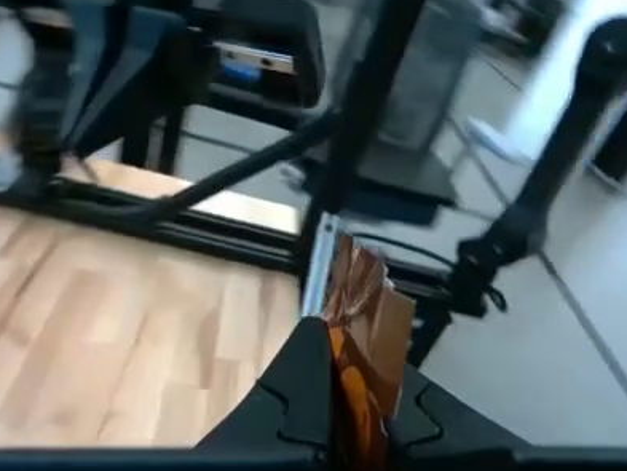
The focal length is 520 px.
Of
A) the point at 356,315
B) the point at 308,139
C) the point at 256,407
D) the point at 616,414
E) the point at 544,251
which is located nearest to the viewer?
the point at 256,407

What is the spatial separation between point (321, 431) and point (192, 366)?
0.498 metres

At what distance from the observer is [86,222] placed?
0.653 meters

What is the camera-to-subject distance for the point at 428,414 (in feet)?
0.216

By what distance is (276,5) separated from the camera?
25.3cm

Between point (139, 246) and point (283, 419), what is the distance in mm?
640

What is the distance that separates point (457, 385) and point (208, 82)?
1.845 metres

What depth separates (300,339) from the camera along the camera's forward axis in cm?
9.2

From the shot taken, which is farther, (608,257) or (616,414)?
(608,257)

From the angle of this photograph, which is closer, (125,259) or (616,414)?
(125,259)

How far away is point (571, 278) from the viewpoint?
2.963m

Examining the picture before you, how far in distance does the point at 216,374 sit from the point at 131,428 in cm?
10.7

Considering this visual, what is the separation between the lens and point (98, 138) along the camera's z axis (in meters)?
0.246

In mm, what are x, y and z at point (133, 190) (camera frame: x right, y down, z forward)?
(-267, -66, 750)

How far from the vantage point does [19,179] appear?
0.635 metres

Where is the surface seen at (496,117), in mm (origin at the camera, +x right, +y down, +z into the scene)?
(1475, -953, 4294)

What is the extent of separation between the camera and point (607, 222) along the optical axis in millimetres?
3874

